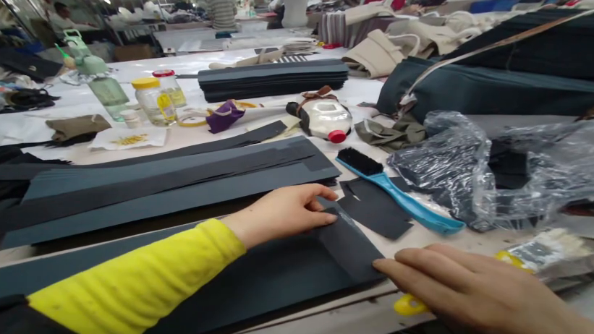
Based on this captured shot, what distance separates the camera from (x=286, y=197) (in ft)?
0.681

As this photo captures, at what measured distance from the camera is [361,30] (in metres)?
1.279

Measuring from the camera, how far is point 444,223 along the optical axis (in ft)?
1.009

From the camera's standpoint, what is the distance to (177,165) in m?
0.338

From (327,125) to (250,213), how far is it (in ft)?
1.103

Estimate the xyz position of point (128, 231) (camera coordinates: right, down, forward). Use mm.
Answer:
(-237, 119, 280)

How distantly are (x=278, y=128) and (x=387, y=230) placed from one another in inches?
13.97

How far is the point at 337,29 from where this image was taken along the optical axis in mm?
1491

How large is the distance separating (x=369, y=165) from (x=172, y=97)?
0.622 meters

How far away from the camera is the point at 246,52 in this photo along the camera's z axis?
1.463 m

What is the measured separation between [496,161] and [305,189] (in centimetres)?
33.6

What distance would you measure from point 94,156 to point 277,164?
0.405 meters

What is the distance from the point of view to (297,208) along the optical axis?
20.4cm

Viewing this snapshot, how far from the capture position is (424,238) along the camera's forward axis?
0.304m

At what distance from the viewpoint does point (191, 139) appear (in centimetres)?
50.6

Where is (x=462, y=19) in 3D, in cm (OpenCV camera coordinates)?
(73.3, -88.0, 122.7)

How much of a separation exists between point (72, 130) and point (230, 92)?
0.441m

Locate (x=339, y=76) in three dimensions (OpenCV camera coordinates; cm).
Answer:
(12.2, -36.4, 75.1)
